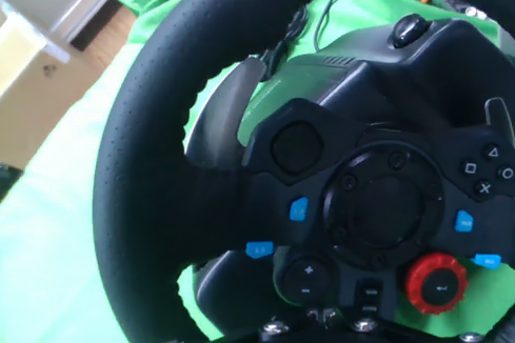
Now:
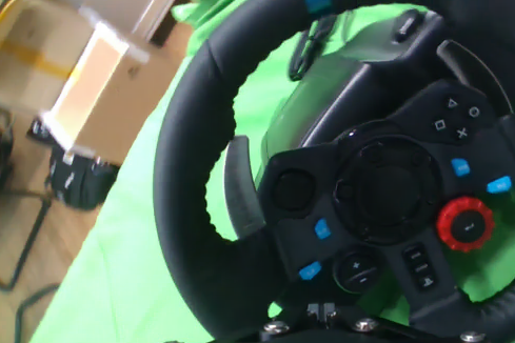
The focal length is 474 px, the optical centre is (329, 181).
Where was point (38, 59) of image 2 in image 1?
out of view
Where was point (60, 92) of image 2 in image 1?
out of view
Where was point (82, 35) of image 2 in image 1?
out of view
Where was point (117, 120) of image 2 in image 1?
[23, 120]
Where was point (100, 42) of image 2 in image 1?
[14, 32]
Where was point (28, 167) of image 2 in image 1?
out of view
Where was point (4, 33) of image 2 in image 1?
out of view
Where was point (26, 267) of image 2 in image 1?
out of view
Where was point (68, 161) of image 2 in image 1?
out of view
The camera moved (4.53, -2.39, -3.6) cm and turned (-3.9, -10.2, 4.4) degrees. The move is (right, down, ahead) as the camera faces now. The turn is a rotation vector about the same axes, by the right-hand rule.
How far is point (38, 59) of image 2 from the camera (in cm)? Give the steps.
Same point in image 1: out of view, so can't triangulate
Depth ≈ 165.6 cm
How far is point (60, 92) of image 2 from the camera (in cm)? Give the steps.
Same point in image 1: out of view, so can't triangulate
Depth ≈ 176.8 cm
